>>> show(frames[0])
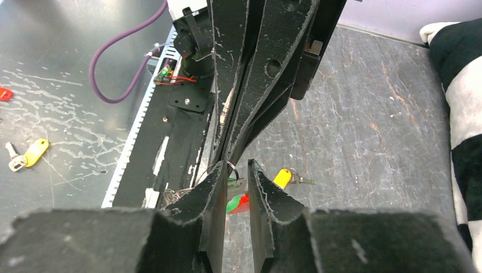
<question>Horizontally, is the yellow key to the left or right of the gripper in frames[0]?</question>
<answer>left</answer>
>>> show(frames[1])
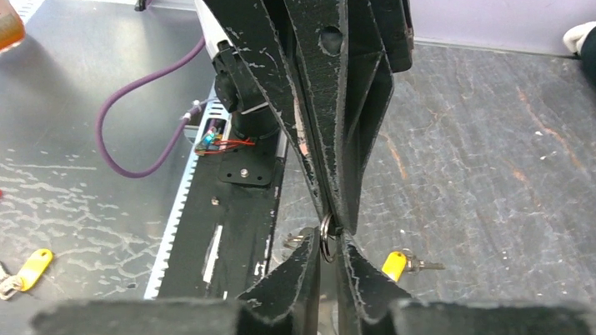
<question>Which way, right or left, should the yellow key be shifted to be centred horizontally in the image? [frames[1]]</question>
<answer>right</answer>
